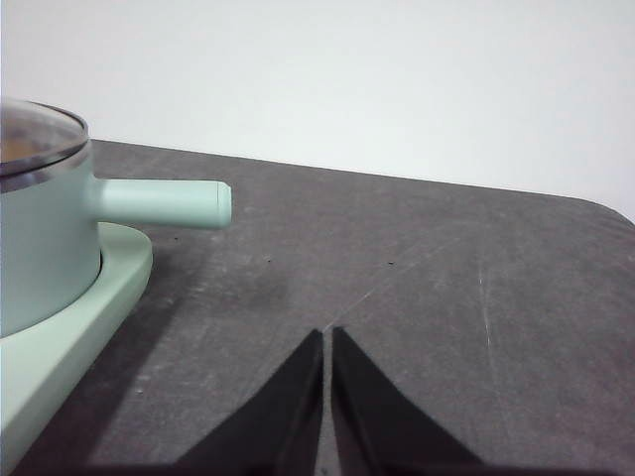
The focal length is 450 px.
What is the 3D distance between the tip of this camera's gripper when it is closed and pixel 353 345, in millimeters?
15

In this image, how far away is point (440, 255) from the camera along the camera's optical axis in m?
0.510

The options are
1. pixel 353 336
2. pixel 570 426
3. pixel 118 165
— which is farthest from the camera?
pixel 118 165

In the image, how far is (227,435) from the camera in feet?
0.241

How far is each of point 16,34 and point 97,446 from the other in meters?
0.688

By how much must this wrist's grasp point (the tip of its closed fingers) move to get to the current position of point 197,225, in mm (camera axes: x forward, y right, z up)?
(163, -82, 37)

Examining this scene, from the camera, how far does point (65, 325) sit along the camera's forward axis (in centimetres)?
25.3

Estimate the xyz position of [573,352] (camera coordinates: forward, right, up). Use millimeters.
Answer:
(378, 209, -98)

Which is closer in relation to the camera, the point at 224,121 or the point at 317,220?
the point at 317,220

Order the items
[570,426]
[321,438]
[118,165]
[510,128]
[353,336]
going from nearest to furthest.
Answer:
[321,438] < [570,426] < [353,336] < [118,165] < [510,128]

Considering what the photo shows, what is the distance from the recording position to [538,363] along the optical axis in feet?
1.179

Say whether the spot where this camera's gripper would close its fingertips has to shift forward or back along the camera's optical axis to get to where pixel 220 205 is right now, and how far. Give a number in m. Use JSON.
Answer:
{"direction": "forward", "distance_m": 0.159}

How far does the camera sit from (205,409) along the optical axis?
28.2 cm

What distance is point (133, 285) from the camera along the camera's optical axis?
1.011ft

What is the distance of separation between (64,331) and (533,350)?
1.125ft

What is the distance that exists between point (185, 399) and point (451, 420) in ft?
0.573

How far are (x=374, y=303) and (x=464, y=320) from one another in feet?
0.267

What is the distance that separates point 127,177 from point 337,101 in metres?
0.328

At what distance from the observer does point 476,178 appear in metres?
0.741

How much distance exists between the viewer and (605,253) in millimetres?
569

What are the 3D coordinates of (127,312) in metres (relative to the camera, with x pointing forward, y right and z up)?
(0.308, -0.136, -0.052)

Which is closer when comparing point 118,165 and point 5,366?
point 5,366

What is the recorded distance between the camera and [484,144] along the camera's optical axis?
0.713 m

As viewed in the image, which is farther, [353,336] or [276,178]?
[276,178]

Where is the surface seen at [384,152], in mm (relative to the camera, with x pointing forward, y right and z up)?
(729, 96, 138)

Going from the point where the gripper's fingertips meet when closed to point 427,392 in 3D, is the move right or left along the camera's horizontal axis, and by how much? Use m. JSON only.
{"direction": "right", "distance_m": 0.071}

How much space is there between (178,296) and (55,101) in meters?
0.526
